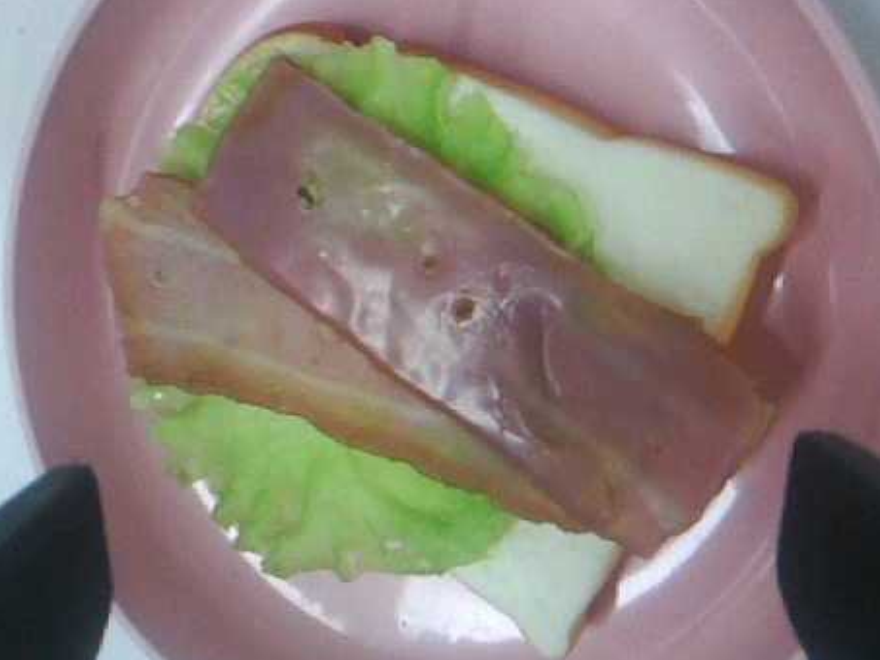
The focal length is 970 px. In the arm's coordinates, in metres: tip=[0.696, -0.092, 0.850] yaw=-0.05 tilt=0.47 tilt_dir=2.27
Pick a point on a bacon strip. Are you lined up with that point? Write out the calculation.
Bacon strip: at (616, 408)
Where the gripper would land: (540, 420)
Gap right in the image ≈ 0.015 m
Gap up in the image ≈ 0.004 m
Image right, in the arm's axes = (cos(yaw), sin(yaw)) = (cos(-0.05), sin(-0.05)) = (0.999, -0.050)
Image up, in the arm's axes = (-sin(yaw), cos(yaw)) = (0.050, 0.999)
Move = gap right × image right + gap up × image up = 0.015 × (0.999, -0.050) + 0.004 × (0.050, 0.999) = (0.015, 0.003) m
New position = tip + move = (0.696, -0.092) + (0.015, 0.003) = (0.711, -0.089) m
Length of the move = √(0.015² + 0.003²) = 0.015 m
Lined up (within 0.02 m)? 0.015 < 0.02, so yes
